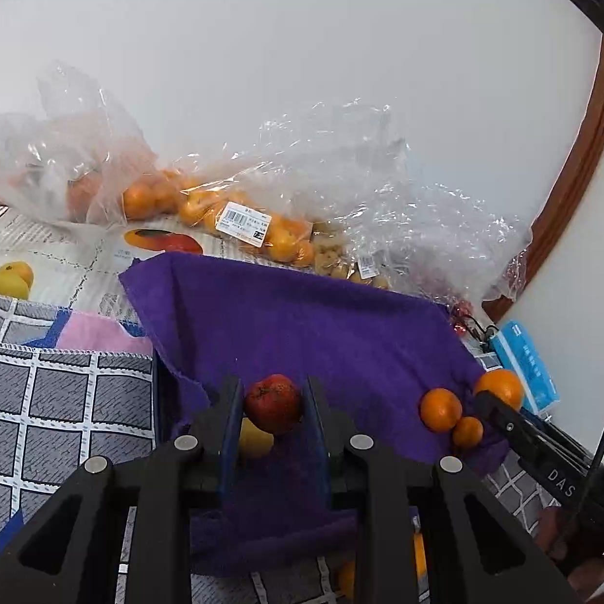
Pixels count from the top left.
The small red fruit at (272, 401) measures 2 cm across.
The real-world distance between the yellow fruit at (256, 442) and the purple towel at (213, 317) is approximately 11 cm.
